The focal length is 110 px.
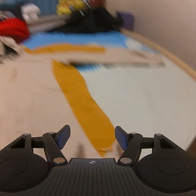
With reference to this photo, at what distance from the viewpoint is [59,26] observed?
35.10 inches

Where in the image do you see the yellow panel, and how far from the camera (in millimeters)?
(82, 102), 268 millimeters

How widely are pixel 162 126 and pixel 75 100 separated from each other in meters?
0.232

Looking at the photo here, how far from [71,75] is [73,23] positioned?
77.2cm

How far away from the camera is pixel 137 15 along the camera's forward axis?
105.1cm

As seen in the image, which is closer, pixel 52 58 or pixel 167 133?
pixel 167 133

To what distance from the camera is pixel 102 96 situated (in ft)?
1.033

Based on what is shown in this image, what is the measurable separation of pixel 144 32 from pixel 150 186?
1.425 metres

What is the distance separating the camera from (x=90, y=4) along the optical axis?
114.8 cm

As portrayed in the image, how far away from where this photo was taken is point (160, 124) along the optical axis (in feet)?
0.836

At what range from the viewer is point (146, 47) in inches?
27.41

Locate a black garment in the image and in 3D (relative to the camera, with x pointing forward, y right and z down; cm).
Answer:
(93, 22), at (79.2, -2.8, -62.8)

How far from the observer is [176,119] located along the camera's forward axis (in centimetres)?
26.8

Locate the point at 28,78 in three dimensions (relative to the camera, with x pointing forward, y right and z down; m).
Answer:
(0.339, -0.240, -0.069)

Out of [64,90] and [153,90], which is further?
[153,90]

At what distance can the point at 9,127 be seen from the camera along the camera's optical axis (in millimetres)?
186

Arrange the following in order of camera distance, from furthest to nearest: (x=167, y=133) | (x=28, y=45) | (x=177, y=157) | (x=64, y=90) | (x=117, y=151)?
(x=28, y=45) → (x=64, y=90) → (x=167, y=133) → (x=117, y=151) → (x=177, y=157)

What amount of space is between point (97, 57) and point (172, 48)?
35.11 inches

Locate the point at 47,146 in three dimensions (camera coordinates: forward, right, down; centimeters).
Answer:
(6.8, -3.5, 3.3)
